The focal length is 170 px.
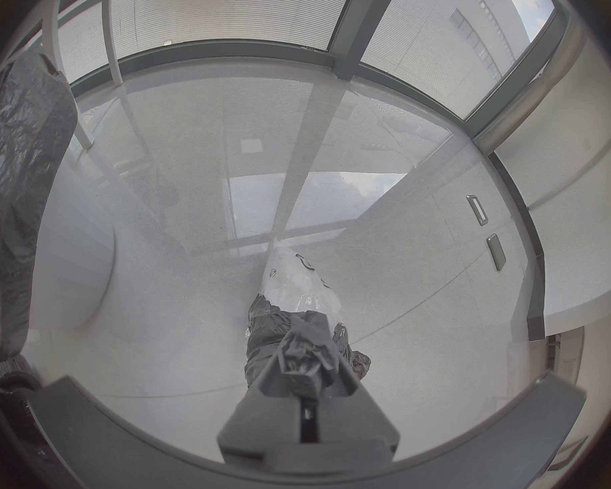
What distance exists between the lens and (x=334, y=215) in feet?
0.851

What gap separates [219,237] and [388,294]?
0.827 ft

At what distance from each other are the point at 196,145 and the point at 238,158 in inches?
3.17

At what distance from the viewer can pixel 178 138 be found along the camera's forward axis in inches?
9.05

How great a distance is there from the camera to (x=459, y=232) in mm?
361

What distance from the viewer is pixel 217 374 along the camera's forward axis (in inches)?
6.13

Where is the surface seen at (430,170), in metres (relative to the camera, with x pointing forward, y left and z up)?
(0.424, -0.373, 0.217)

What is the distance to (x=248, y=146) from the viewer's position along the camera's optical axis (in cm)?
26.2

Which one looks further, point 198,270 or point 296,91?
point 296,91

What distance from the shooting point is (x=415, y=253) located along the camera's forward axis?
0.286m

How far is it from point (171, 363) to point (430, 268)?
42.7cm

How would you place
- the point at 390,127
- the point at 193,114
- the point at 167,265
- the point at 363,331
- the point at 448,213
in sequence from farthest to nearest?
1. the point at 390,127
2. the point at 448,213
3. the point at 193,114
4. the point at 363,331
5. the point at 167,265

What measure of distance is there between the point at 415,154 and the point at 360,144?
0.221 metres

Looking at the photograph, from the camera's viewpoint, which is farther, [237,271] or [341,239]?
[341,239]

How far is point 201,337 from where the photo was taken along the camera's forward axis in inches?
6.51

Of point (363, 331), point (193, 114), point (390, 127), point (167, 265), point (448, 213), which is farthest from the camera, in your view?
point (390, 127)

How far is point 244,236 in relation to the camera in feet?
0.709

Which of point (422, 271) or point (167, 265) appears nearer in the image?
point (167, 265)

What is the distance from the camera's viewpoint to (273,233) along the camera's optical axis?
0.226 meters

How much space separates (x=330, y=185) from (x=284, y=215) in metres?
0.100

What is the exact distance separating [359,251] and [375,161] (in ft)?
0.750

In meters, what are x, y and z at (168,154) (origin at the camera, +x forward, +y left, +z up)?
(0.213, 0.222, 0.144)

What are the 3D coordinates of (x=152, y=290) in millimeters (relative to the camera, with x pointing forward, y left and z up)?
(164, 185, -56)
